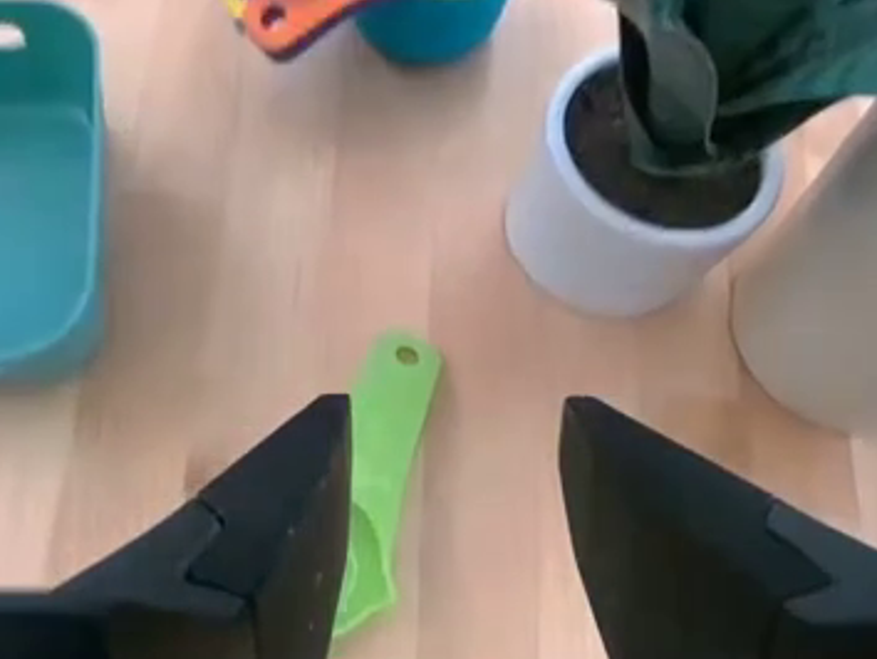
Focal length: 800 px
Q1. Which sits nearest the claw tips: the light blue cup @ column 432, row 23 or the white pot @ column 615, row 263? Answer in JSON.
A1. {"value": "white pot"}

